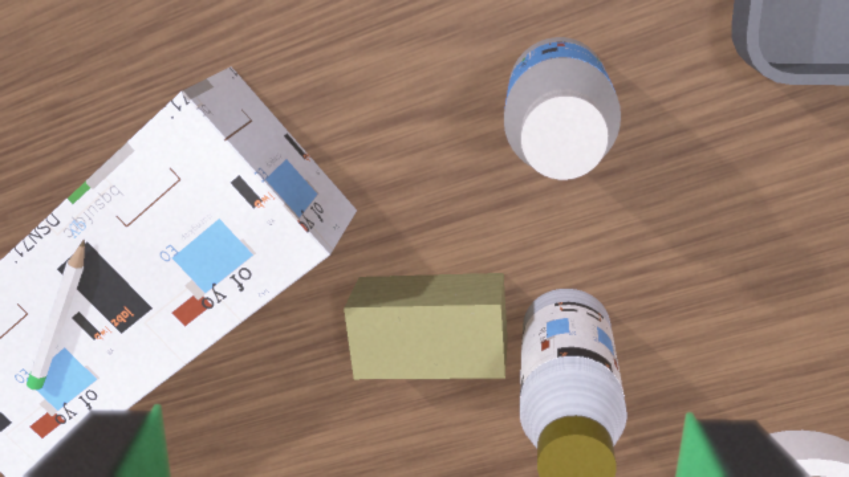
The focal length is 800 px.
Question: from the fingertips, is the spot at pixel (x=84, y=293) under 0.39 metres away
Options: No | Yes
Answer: Yes

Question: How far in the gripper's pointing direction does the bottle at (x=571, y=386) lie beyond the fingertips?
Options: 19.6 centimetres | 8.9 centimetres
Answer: 19.6 centimetres

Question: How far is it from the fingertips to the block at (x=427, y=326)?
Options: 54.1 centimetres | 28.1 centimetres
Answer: 28.1 centimetres

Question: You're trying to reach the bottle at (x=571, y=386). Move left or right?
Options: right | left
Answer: right

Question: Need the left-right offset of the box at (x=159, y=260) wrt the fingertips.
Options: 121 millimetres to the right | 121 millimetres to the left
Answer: 121 millimetres to the left

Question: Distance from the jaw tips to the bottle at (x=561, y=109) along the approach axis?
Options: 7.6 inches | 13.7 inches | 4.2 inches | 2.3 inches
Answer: 7.6 inches

